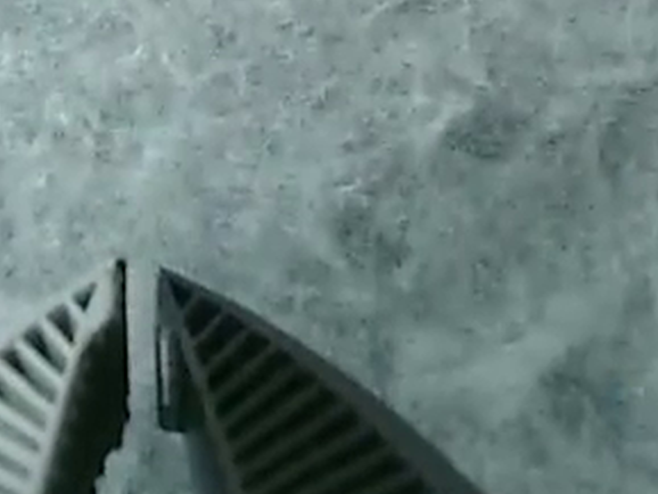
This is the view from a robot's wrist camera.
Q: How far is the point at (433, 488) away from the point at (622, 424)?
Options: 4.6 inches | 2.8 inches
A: 2.8 inches
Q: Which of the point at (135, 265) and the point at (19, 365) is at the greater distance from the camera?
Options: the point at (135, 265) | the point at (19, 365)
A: the point at (135, 265)
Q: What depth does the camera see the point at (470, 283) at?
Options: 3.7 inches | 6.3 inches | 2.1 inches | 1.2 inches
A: 6.3 inches
